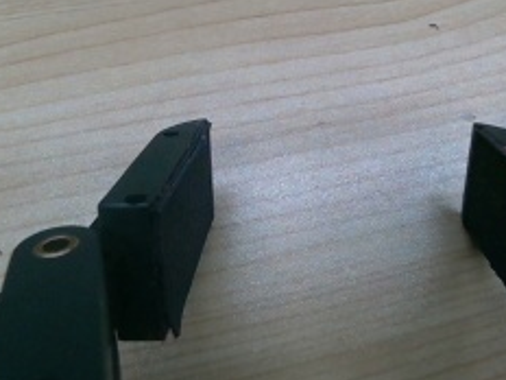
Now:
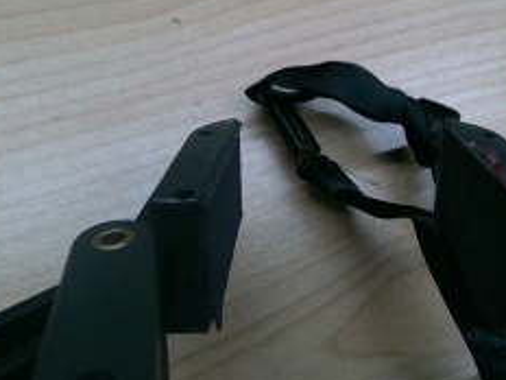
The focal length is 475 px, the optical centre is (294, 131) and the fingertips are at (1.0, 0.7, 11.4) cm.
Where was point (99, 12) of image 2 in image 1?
[351, 14]
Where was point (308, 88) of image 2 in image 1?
out of view
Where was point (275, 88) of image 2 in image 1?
out of view
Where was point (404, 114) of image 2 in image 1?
out of view
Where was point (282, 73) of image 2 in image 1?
out of view
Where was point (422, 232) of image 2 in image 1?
out of view
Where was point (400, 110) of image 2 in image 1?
out of view
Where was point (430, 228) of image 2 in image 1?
out of view
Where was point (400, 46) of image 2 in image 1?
out of view
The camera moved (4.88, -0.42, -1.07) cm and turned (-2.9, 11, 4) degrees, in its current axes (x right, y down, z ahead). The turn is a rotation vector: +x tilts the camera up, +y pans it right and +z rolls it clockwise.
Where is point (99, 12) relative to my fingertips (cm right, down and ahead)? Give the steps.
Match in image 1: (351, 14)
Lens distortion: small
Corrected for the turn = (351, 14) rotated by (2.9, -11, -4) degrees = (250, -12)
Parallax in x = 250 - 99 = 151 px
Pixels from centre = 250 - 294 = -44 px
Depth = (focal length · move right - pixels from centre · move ahead) / parallax = (475 · 4.88 - (-44) · (-1.07)) / 151 = (2318 - 47.08) / 151 = 2270.92 / 151 = 15.0 cm
Right of the camera = (x - centre x) · depth / focal length = (99 - 294) · 15.0 / 475 = -6.2 cm
Down from the camera = (y - centre y) · depth / focal length = (12 - 131) · 15.0 / 475 = -3.8 cm
Offset = (right, down, depth) - fingertips = (-6.2, -3.8, 15.0) - (1.0, 0.7, 11.4) = (-7.2, -4.5, 3.6) cm
Between the fingers? no
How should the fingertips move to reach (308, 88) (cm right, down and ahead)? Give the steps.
Match in image 1: out of view, so can't triangulate
Depth by eye ≈ 13.3 cm
Right of the camera = (x - centre x) · depth / focal length = (308 - 294) · 13.3 / 475 = 0.4 cm
Down from the camera = (y - centre y) · depth / focal length = (88 - 131) · 13.3 / 475 = -1.2 cm
Offset = (right, down, depth) - fingertips = (0.4, -1.2, 13.3) - (1.0, 0.7, 11.4) = (-0.6, -1.9, 1.9) cm
Between the fingers? no
